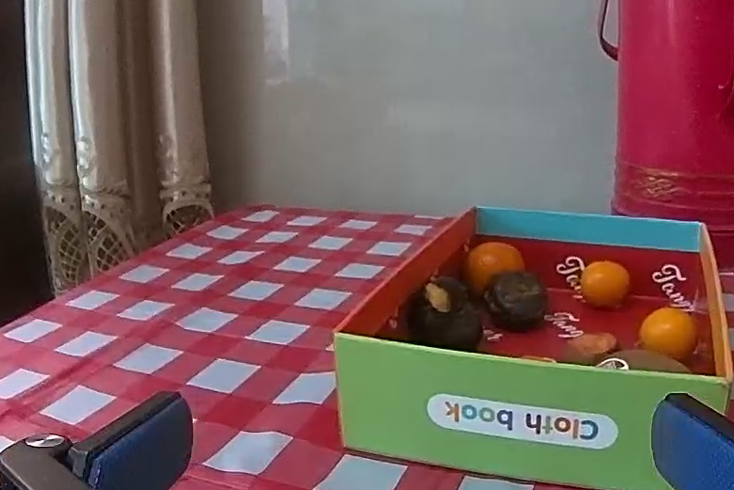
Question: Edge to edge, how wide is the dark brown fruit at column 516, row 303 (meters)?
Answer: 0.039 m

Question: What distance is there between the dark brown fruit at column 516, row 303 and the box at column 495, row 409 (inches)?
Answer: 6.0 in

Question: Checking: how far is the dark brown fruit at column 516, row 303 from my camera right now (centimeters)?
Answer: 42.0 cm

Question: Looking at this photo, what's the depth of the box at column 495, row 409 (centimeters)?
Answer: 27.1 cm

